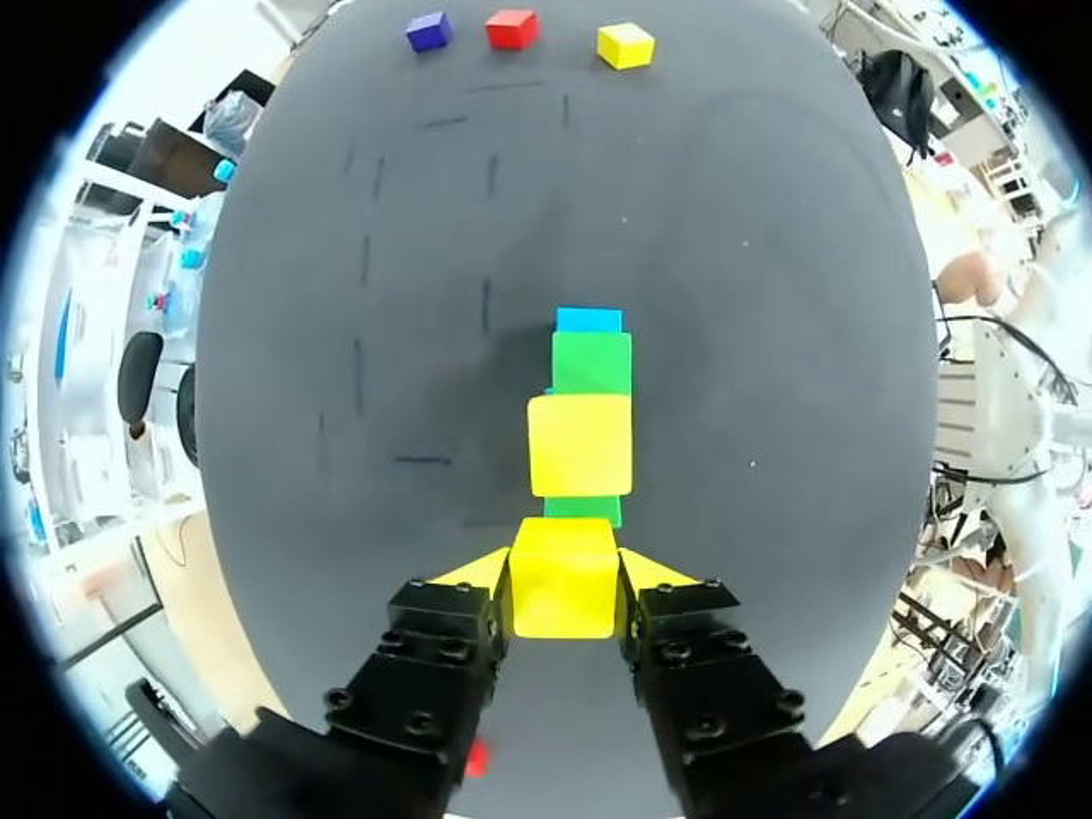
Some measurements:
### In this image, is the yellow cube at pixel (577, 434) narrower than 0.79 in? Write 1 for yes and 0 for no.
0

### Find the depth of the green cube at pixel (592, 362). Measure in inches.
5.2 in

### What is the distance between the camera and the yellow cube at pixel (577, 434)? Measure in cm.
10.5 cm

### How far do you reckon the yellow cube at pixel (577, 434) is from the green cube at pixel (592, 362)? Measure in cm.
3.8 cm

